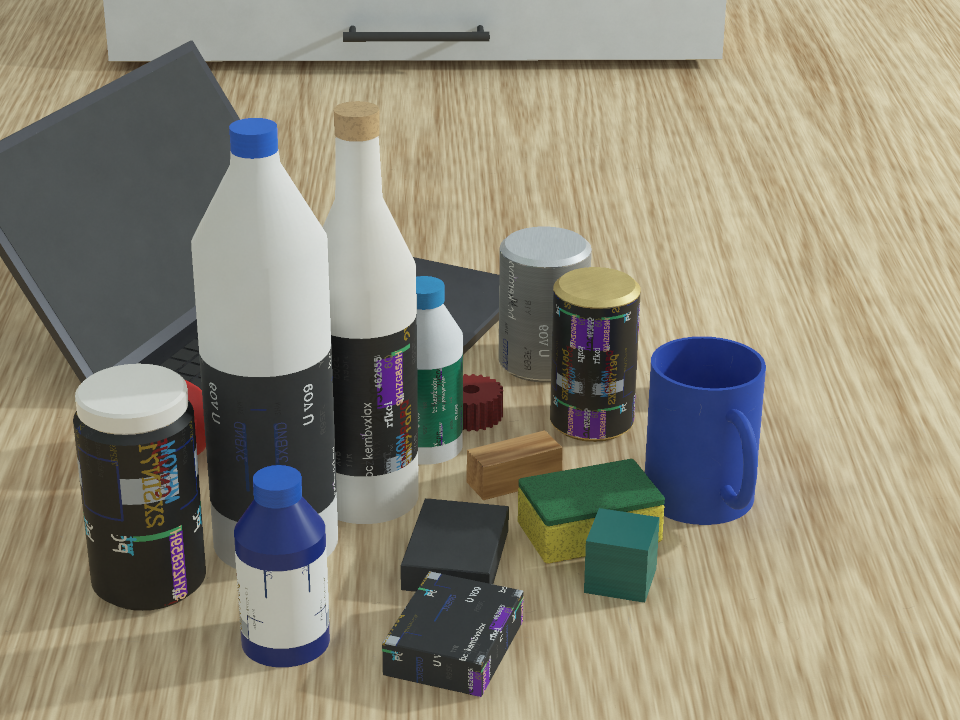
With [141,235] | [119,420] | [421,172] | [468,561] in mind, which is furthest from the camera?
[421,172]

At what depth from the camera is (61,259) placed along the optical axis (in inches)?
59.02

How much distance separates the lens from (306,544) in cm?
115.7

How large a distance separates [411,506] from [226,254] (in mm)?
273

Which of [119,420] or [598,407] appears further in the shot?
[598,407]

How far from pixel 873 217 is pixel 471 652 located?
2.737ft

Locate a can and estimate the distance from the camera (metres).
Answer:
(594, 353), 1.402 metres

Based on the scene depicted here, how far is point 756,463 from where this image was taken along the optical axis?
50.45 inches

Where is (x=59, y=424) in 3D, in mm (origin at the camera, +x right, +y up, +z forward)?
(-330, -51, 1462)

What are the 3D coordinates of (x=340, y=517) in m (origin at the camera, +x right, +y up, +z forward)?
(-0.100, -0.113, 1.341)

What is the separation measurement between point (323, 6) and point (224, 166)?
0.518 metres

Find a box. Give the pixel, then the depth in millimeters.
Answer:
[453, 633], 1180 millimeters

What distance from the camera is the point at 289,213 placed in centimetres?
118.2

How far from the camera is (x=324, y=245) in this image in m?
1.204

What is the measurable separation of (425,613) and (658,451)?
0.232 meters

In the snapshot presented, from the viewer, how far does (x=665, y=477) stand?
1336mm

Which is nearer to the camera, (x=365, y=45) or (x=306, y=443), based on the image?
(x=306, y=443)

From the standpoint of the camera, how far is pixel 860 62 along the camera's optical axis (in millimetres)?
2232

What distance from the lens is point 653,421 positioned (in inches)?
52.38
